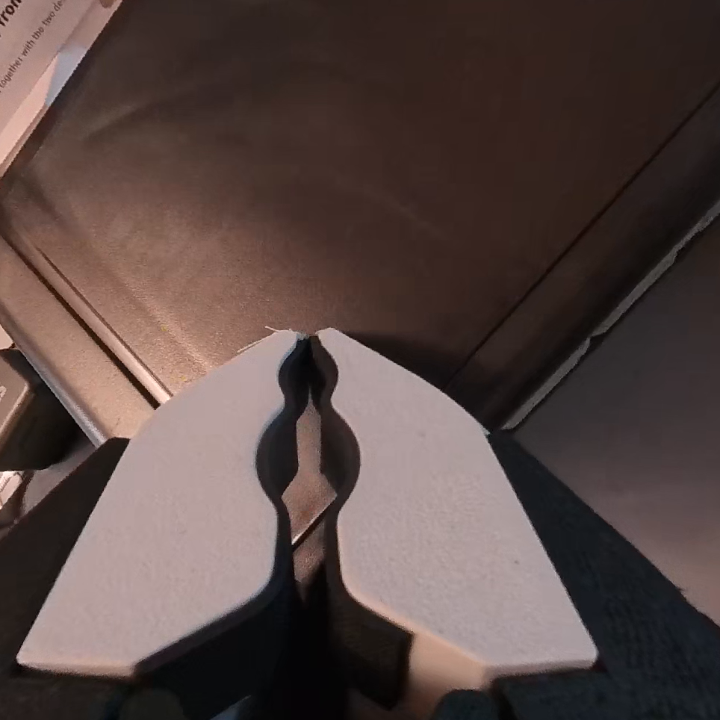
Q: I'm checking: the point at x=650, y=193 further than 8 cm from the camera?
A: yes
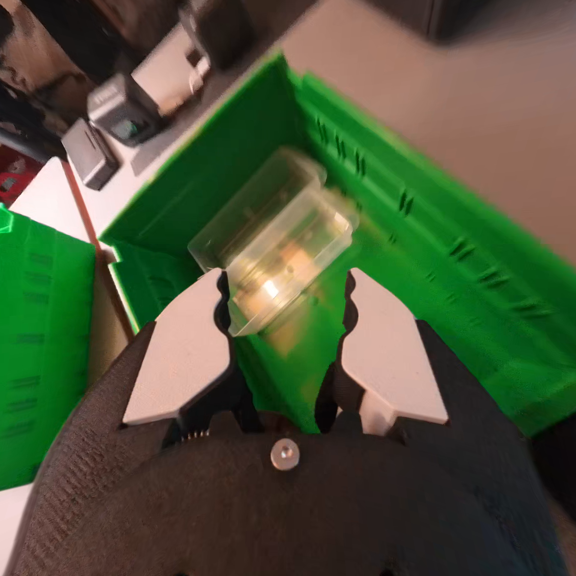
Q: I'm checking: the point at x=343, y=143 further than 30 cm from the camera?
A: no
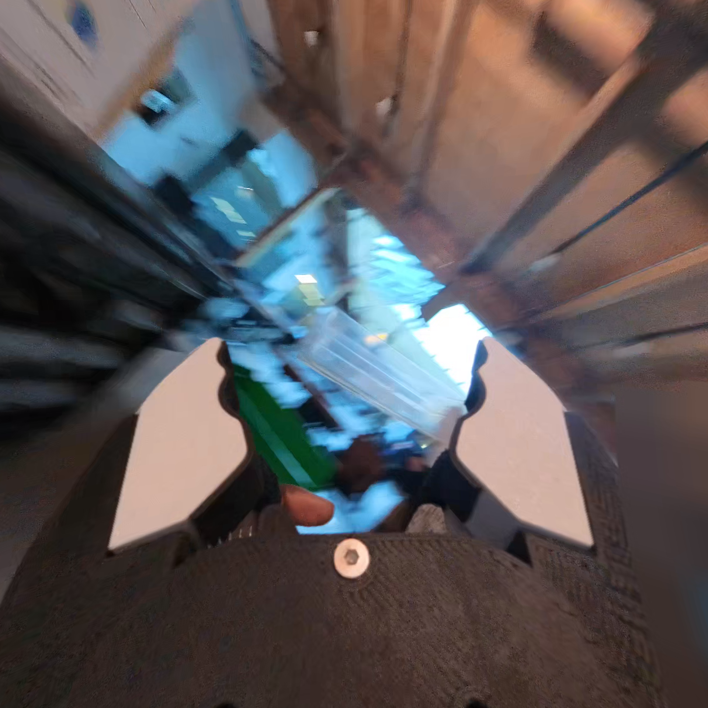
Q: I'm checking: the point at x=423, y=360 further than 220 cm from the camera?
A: yes
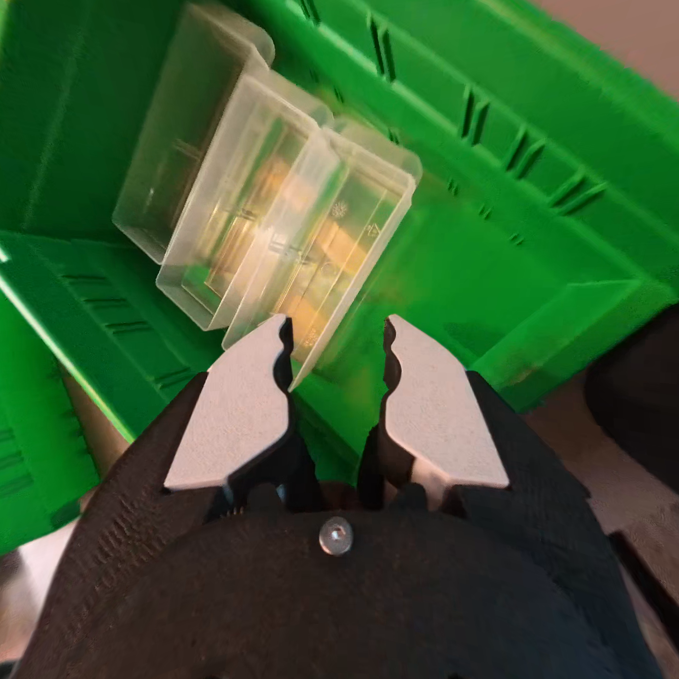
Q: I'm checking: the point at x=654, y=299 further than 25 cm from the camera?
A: no
